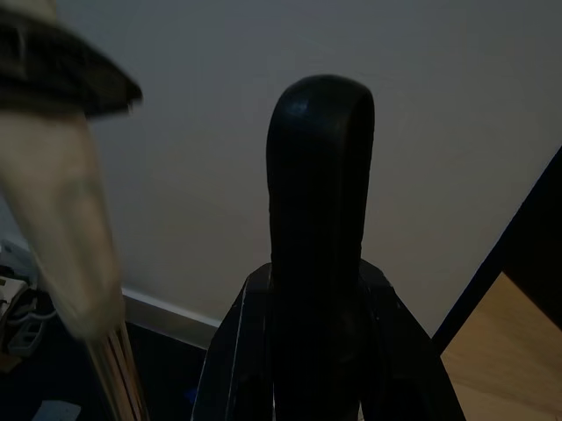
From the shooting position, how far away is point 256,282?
0.08 meters

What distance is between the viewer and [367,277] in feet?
0.27

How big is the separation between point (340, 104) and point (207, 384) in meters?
0.05

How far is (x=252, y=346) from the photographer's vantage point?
2.58 inches

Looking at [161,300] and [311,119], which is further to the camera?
[161,300]

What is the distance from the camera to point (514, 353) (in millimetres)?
865

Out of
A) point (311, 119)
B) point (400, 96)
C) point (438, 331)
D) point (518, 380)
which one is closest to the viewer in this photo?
point (311, 119)

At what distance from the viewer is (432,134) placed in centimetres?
47.7

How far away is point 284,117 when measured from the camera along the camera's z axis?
0.06 meters

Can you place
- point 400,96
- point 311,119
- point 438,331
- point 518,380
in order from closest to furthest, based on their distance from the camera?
point 311,119 < point 400,96 < point 438,331 < point 518,380

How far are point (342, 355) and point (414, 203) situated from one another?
48.9cm

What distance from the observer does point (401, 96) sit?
0.47m

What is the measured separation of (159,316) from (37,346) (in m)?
0.22

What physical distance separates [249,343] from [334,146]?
0.128 feet

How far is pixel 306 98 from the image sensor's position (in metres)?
0.06

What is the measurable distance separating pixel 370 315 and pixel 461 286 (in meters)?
0.57

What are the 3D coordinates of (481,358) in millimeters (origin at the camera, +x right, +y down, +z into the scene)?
(480, 369, 846)

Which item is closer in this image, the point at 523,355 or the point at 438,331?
the point at 438,331

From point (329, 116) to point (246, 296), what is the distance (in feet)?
0.14

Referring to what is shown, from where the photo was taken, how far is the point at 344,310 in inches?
2.75

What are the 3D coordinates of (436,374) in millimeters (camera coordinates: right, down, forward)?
(27, 29, 61)

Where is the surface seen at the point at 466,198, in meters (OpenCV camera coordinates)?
(0.264, -0.007, 0.505)

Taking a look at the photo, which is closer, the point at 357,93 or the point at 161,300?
the point at 357,93
